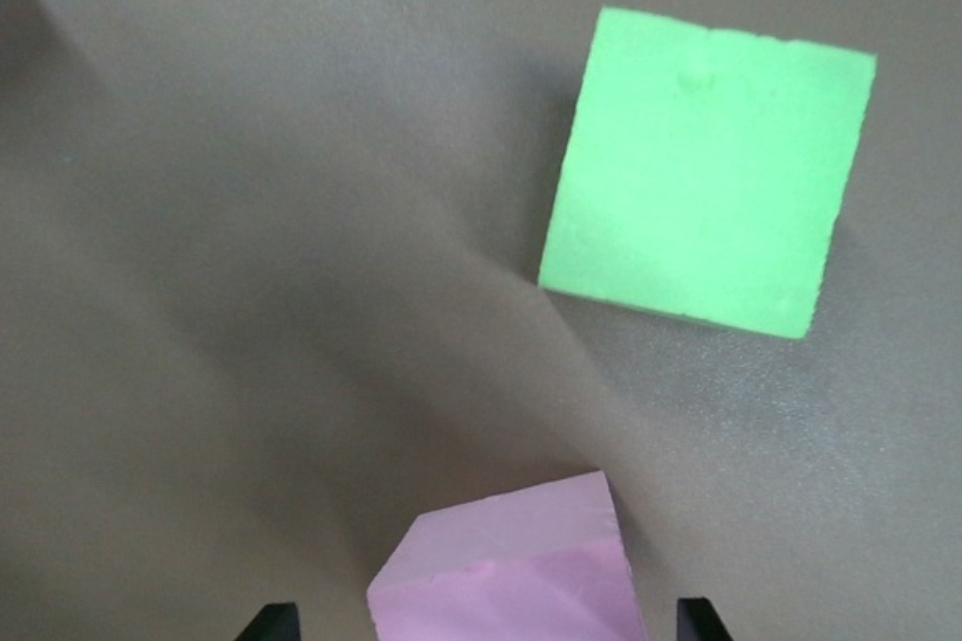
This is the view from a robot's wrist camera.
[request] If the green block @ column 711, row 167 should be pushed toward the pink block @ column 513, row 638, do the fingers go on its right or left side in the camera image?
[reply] right
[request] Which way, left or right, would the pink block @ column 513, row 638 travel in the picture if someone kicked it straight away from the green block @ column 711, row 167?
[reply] left
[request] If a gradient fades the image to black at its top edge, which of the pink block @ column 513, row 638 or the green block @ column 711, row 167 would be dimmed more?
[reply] the green block
